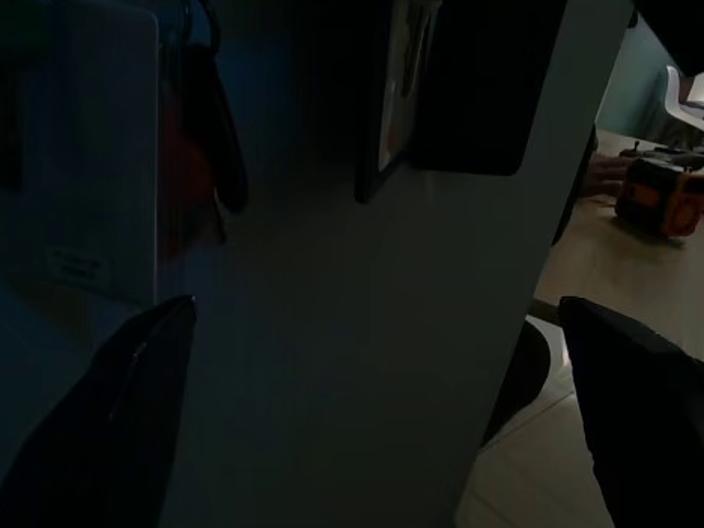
I'd like the distance from the camera to pixel <122, 387>. Answer in cm.
Approximately 7.6 cm
How far from the camera would you say pixel <170, 364> is? Answer in cm.
Approximately 9.3 cm
For my depth test, please say which of pixel <32, 0> and pixel <136, 438> is the farther object.
Pixel <32, 0>
Less than 6 cm between the lens and pixel <154, 69>? Reply YES or NO.
NO
Estimate the camera's range to pixel <400, 140>. Answer in cm.
Approximately 26.5 cm
Guess how far pixel <145, 121> is from the lens. Answer in cm.
Approximately 14.2 cm
